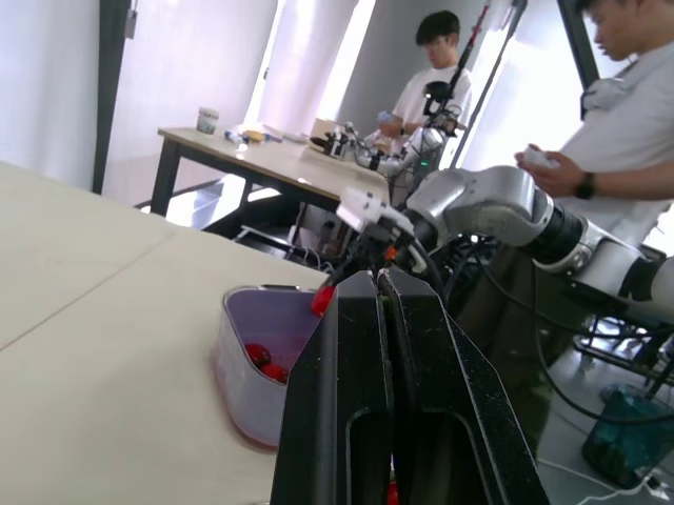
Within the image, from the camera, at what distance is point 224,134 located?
58.22 inches

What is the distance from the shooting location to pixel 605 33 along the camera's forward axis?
0.943 m

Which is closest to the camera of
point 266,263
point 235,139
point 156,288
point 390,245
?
point 390,245

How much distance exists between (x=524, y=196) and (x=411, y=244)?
11.6cm

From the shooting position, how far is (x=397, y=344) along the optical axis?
6.8 cm

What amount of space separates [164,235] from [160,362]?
303 mm

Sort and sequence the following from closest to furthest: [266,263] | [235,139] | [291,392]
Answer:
[291,392] → [266,263] → [235,139]

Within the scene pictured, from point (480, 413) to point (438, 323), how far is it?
0.053ft

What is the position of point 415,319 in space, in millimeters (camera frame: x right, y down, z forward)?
(13, 11, 70)

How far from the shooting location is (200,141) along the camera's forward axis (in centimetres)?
129.4

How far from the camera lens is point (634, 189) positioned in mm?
874

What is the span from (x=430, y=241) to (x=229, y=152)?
1056 millimetres

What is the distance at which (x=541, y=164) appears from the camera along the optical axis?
881 mm

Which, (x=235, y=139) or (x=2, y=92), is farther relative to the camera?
(x=235, y=139)

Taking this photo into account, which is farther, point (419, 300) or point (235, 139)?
point (235, 139)

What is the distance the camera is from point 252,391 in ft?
1.024

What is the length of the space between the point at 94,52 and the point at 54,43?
0.466ft

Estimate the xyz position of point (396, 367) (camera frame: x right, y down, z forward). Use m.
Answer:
(0.009, 0.018, 0.065)

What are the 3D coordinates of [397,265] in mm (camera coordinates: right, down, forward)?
(49, 12, 351)

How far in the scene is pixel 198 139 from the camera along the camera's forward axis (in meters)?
1.311

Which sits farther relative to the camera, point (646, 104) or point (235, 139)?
point (235, 139)

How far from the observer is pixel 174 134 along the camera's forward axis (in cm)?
125.4

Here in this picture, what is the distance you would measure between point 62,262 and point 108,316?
119mm
